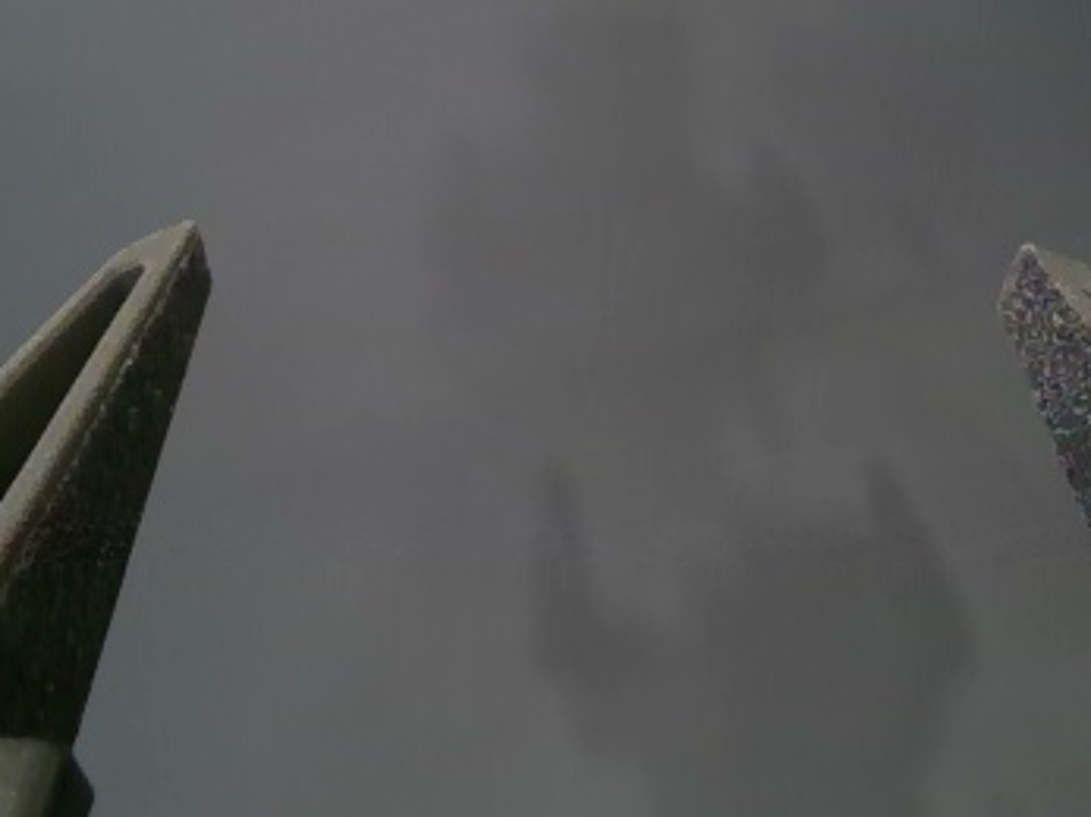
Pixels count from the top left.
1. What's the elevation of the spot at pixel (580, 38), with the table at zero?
~0.000 m.
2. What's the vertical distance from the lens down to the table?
~0.349 m.
